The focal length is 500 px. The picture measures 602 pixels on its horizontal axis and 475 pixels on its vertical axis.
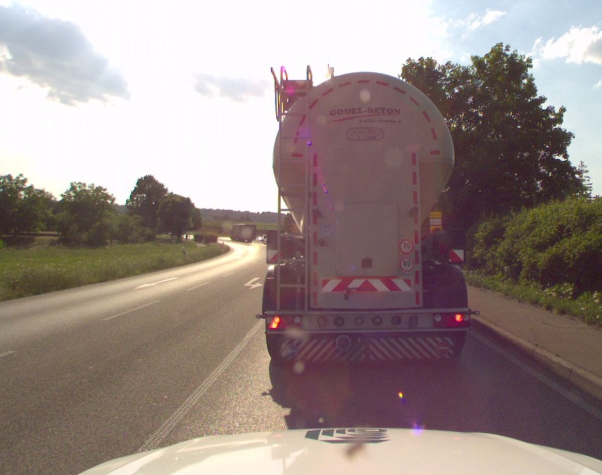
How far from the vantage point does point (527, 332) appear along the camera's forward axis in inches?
283

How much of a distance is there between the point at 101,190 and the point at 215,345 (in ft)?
251

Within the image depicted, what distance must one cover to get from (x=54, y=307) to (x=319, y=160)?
8.81 metres

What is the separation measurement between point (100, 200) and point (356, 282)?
259 ft

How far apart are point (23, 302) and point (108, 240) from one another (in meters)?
61.1

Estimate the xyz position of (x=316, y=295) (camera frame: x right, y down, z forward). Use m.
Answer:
(0.22, 0.69, 6.04)

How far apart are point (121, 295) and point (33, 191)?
237ft

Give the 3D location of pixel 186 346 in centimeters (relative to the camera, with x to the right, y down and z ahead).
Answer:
(-165, 158, 750)

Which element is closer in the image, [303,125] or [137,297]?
[303,125]

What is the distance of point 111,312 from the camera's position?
11164 mm

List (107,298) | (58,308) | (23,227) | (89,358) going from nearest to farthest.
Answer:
(89,358)
(58,308)
(107,298)
(23,227)

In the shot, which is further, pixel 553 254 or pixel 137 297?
pixel 137 297

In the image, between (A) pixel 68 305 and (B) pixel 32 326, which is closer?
(B) pixel 32 326

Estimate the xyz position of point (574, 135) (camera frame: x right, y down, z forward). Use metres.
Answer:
(13.80, -5.08, 24.13)

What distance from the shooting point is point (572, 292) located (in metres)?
10.3

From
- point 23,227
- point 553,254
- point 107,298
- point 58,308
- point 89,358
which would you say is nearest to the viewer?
point 89,358

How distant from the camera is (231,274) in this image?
23.9m

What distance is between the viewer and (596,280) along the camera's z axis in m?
9.86

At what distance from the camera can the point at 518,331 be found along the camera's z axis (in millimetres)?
7418

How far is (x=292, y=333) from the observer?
5.97 meters

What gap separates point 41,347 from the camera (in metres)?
7.55

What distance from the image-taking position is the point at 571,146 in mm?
23713

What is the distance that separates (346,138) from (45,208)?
81.4m
